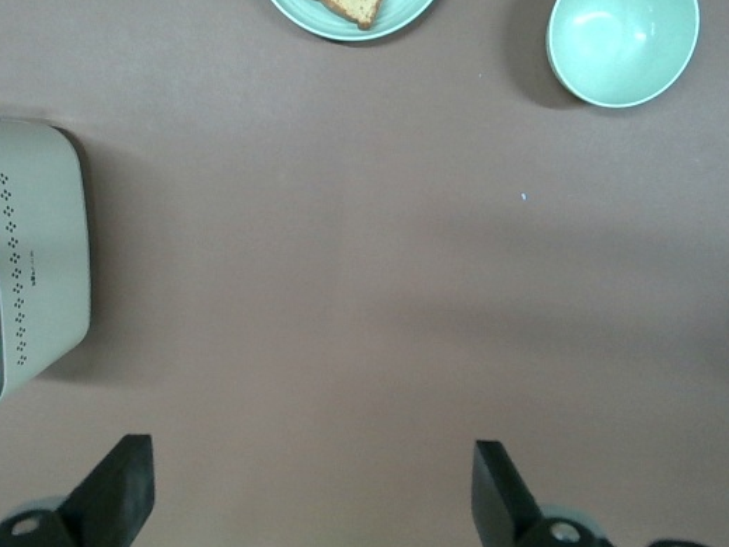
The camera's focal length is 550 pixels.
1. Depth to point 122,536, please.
Approx. 13.0 cm
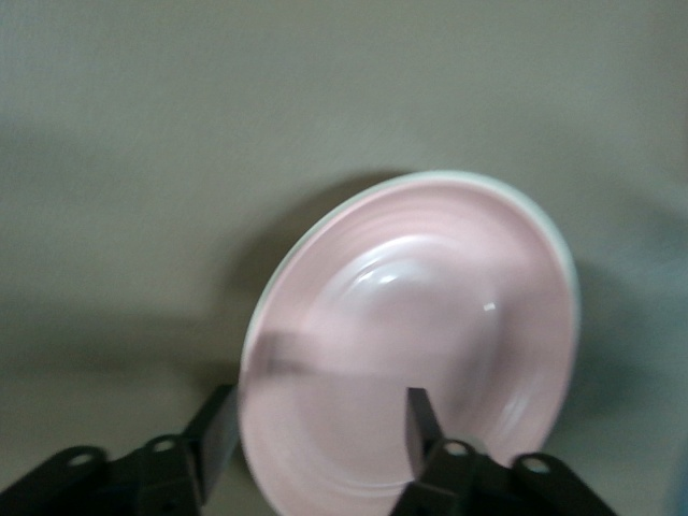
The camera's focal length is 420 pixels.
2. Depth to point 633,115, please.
Approx. 25.5 cm
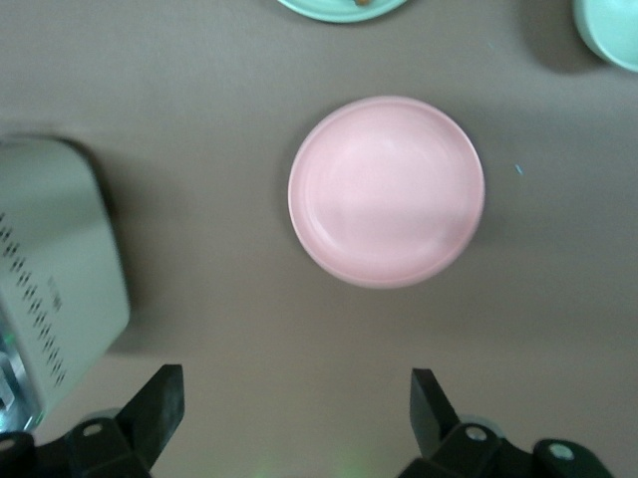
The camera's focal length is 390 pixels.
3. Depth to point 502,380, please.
Approx. 50.0 cm
